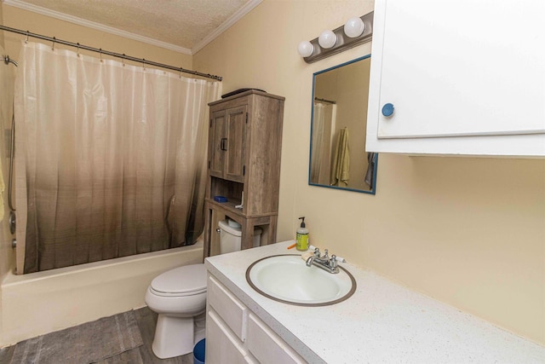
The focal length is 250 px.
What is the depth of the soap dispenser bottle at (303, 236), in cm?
133.6
